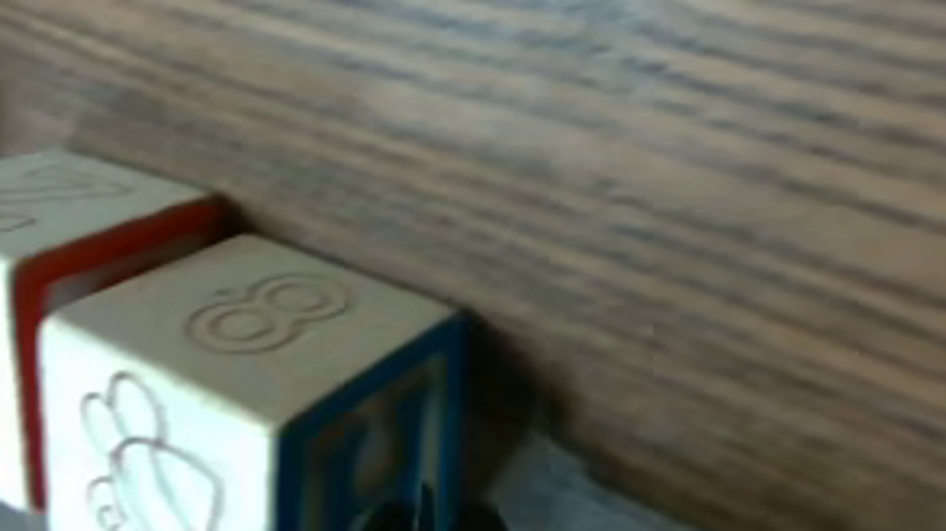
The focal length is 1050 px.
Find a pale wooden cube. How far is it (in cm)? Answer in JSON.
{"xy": [249, 391], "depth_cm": 8.9}
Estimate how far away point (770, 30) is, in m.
0.08
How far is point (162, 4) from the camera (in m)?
0.12
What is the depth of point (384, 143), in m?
0.11
